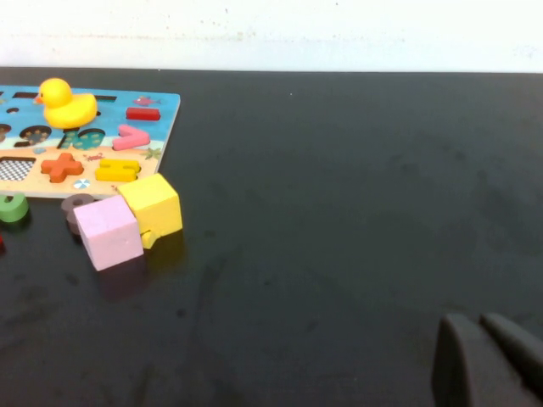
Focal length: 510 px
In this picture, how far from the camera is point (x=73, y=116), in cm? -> 45.9 centimetres
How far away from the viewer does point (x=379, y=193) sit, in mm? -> 434 millimetres
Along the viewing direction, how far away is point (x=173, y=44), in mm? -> 581 millimetres
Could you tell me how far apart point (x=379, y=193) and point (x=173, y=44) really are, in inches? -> 11.9 inches
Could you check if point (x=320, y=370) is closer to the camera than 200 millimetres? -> no
